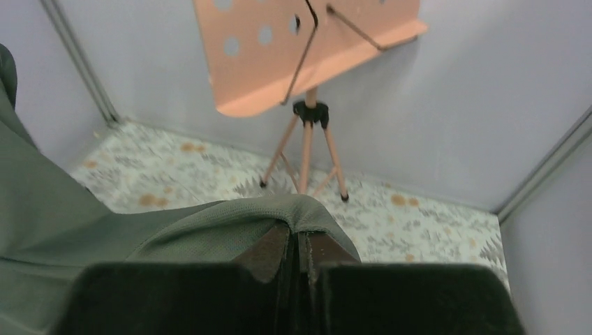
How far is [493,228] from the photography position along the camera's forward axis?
740mm

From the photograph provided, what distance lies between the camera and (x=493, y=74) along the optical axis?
0.551 metres

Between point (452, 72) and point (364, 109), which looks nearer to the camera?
point (452, 72)

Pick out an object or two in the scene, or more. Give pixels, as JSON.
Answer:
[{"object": "fabric", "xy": [105, 223]}]

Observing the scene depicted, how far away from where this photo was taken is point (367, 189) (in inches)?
31.68

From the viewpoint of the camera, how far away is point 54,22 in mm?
751

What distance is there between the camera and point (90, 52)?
0.818 meters

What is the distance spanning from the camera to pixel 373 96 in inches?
25.84

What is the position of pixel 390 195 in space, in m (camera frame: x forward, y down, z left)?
(0.796, 0.065, -0.242)

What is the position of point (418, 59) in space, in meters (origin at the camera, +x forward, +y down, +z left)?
(0.573, -0.212, -0.228)

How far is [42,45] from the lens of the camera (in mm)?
744

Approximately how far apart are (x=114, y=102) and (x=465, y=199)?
1.066m

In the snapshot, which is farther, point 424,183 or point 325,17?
point 424,183

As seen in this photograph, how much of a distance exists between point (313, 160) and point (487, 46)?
47.2cm

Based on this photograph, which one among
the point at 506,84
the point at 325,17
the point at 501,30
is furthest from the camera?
the point at 506,84

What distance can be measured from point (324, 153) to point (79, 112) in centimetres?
73.4

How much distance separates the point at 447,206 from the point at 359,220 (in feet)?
0.790

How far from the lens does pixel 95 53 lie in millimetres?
815
